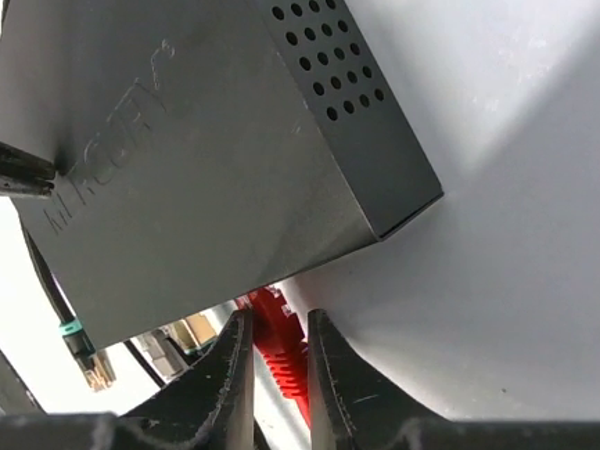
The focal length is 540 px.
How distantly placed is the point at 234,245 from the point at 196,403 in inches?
1.93

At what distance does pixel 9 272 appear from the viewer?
33.3cm

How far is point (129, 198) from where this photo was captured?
0.15 metres

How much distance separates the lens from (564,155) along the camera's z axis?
0.09 metres

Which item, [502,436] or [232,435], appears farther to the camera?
[232,435]

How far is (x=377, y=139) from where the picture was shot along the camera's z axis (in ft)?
0.34

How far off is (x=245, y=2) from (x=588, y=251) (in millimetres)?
74

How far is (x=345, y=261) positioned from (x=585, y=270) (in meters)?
0.06

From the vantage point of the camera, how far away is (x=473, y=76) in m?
0.10

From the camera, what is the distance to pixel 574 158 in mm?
92

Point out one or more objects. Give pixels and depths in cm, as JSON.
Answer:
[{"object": "red plug", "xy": [283, 360], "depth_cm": 14.9}, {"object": "switch", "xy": [186, 132], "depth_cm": 12.1}]

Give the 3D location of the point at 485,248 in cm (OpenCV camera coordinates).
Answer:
(3.7, 0.5, 10.8)

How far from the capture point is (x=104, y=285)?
0.591ft

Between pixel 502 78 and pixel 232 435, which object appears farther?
pixel 502 78

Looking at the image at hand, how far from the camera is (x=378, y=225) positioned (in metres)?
0.10

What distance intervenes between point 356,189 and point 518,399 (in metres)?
0.06

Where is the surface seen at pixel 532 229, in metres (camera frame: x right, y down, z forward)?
(0.043, 0.001, 0.100)
